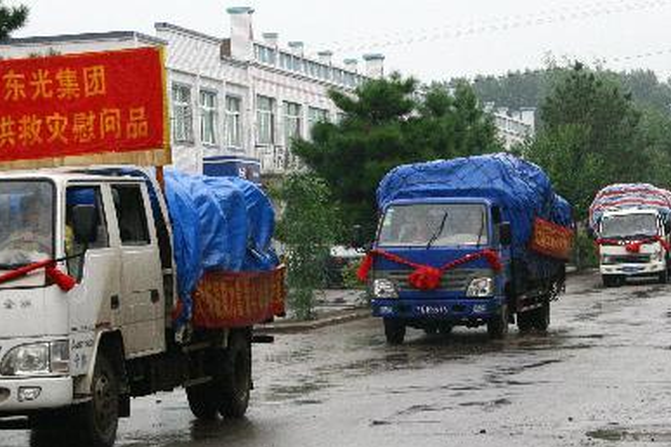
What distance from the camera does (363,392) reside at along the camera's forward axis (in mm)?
18243

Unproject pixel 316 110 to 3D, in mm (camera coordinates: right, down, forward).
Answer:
(-864, -5146, 76303)

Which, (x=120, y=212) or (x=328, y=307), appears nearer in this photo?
(x=120, y=212)

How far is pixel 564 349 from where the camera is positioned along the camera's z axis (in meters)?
24.3

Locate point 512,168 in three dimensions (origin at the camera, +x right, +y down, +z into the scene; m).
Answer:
(3.09, -0.95, 29.49)

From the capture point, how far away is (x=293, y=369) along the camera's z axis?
22.3 meters

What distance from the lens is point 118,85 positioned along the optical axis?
15.2 meters

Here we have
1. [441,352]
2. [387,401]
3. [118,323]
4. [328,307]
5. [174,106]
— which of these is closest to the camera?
[118,323]

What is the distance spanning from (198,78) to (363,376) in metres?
41.3

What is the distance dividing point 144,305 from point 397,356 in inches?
421

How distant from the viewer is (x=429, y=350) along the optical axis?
991 inches

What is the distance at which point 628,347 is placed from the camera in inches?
952

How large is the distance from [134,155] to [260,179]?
48.7m

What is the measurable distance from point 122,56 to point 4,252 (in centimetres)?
324

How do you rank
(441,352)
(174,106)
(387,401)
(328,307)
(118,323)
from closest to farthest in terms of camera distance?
(118,323) → (387,401) → (441,352) → (328,307) → (174,106)

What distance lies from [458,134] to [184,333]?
35156 mm

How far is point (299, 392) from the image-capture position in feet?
61.3

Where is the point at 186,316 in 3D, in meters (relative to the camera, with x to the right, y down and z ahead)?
(-1.30, 0.81, 14.63)

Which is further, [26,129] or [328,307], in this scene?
[328,307]

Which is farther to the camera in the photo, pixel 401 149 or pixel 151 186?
pixel 401 149

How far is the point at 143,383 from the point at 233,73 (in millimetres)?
51538

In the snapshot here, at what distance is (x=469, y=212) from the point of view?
27163 mm

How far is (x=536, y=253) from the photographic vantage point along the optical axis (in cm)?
2973
